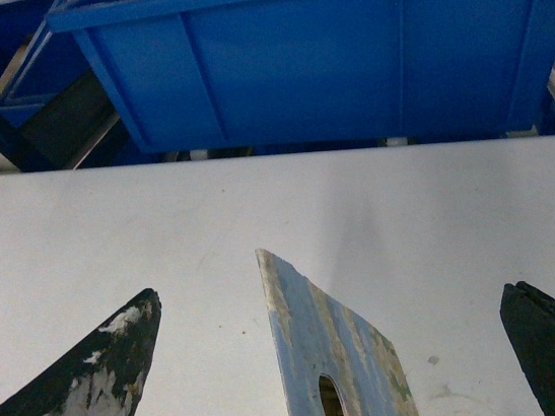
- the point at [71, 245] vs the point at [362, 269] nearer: The point at [362, 269]
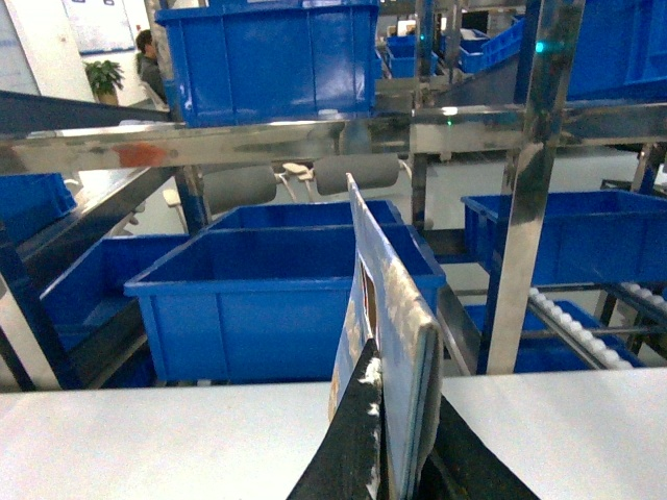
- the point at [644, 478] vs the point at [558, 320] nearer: The point at [644, 478]
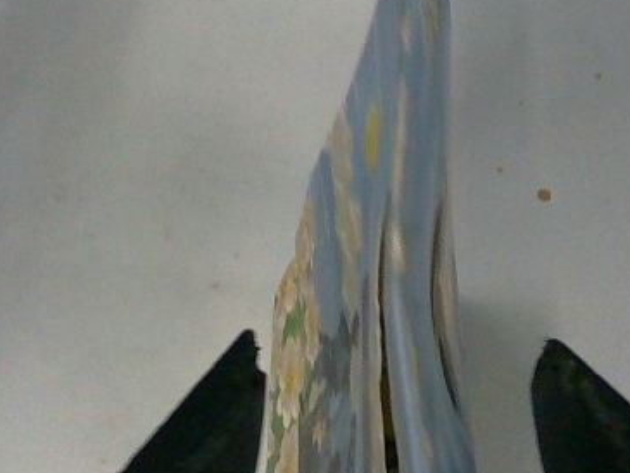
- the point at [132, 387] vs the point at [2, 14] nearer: The point at [132, 387]
